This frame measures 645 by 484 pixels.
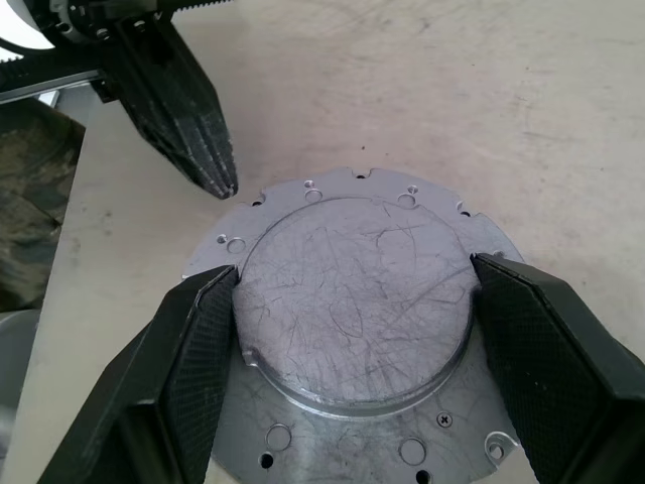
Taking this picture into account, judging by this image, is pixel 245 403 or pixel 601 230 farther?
pixel 601 230

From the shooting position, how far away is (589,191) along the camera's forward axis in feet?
0.532

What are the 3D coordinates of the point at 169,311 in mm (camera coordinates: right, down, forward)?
(-27, 12, 71)

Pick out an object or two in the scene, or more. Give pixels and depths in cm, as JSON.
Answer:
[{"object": "lid", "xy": [359, 301], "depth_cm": 9.1}]

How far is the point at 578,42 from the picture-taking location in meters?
0.203

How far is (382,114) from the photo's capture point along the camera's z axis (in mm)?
201

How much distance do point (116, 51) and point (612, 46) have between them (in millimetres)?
230

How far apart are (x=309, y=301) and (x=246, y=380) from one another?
22 mm

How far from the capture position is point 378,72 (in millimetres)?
216

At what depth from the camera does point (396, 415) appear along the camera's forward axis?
82 mm

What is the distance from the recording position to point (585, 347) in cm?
6.1

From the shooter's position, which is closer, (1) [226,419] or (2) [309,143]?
(1) [226,419]

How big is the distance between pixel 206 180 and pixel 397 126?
104 millimetres

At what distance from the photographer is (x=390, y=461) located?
78 mm

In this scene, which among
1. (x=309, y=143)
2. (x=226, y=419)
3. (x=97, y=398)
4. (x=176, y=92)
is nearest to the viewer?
(x=97, y=398)

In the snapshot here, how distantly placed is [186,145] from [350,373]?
94mm

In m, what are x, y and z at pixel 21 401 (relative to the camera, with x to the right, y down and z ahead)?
(-0.108, 0.058, 0.142)

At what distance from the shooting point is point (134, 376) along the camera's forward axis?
2.38 inches
